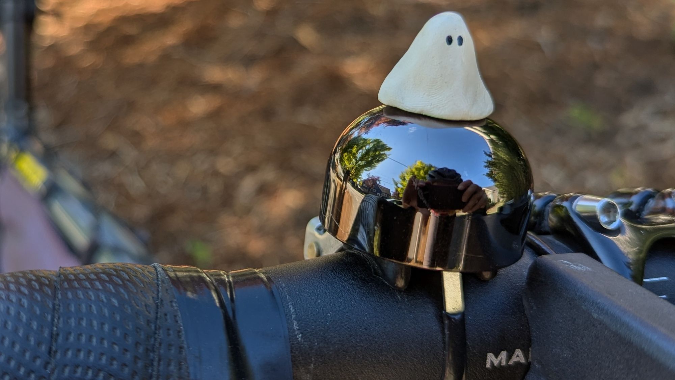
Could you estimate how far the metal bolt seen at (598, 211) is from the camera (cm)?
28
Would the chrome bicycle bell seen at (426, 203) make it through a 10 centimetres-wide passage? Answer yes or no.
Yes
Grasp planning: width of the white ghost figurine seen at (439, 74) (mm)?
29
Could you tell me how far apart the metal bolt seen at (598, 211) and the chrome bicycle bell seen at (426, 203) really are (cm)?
6
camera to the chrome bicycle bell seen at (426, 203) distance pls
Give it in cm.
24
